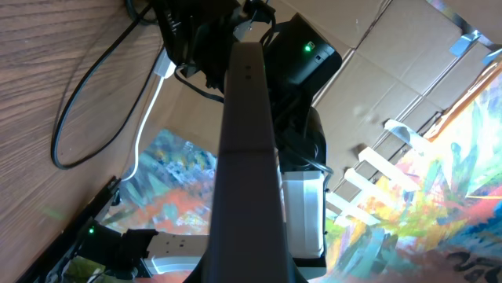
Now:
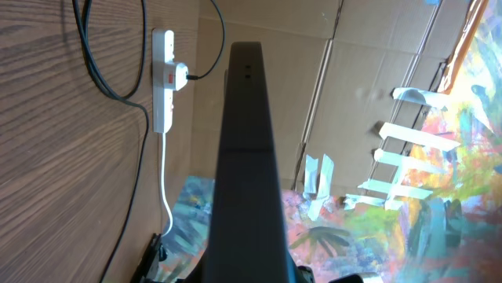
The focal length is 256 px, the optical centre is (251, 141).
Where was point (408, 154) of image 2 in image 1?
[374, 182]
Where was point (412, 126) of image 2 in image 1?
[389, 158]
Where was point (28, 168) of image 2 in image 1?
[18, 62]
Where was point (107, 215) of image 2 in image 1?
[80, 144]
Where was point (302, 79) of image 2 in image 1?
hidden
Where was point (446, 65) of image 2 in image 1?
[441, 116]
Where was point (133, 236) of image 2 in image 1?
[96, 173]
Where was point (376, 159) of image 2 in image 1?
[345, 177]
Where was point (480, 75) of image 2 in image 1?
[463, 136]
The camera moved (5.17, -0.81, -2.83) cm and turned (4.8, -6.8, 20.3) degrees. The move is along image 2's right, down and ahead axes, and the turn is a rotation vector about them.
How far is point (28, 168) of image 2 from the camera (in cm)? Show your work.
Match in image 1: (18, 62)
Lens distortion: small
With the camera's turn undone = (18, 62) rotated by (-4.8, 6.8, -20.3) degrees = (62, 162)
Shift in x = 62 - 28 = 34 px
Pixels from centre = 62 - 251 = -189 px
Depth = (focal length × move right - pixels from centre × move ahead) / shift = (256 × 5.17 - (-189) × (-2.83)) / 34 = (1323.52 - 534.87) / 34 = 788.65 / 34 = 23.2 cm
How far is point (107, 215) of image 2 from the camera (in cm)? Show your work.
Match in image 1: (80, 144)
Lens distortion: small
With the camera's turn undone = (80, 144) rotated by (-4.8, 6.8, -20.3) degrees = (133, 215)
Shift in x = 133 - 107 = 26 px
Pixels from centre = 133 - 251 = -118 px
Depth = (focal length × move right - pixels from centre × move ahead) / shift = (256 × 5.17 - (-118) × (-2.83)) / 26 = (1323.52 - 333.94) / 26 = 989.58 / 26 = 38.1 cm
